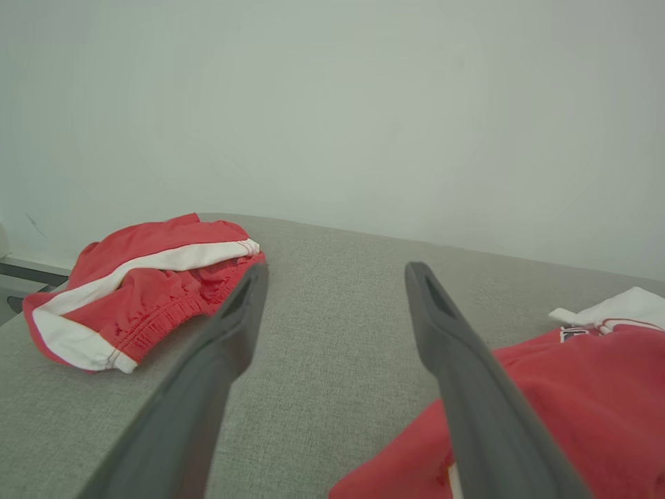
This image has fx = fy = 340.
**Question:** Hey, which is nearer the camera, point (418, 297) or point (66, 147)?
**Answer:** point (418, 297)

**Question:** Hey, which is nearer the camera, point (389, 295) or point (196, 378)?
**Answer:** point (196, 378)

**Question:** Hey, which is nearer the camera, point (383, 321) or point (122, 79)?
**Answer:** point (383, 321)

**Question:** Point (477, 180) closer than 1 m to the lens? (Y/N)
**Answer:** Y

